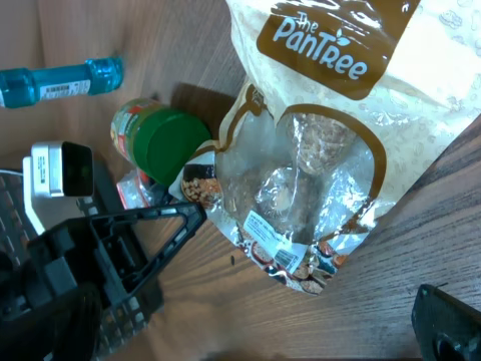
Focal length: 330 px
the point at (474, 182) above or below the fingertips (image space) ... above
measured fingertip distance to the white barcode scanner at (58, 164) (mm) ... 205
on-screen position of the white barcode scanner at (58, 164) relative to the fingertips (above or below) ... above
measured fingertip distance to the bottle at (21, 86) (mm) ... 394
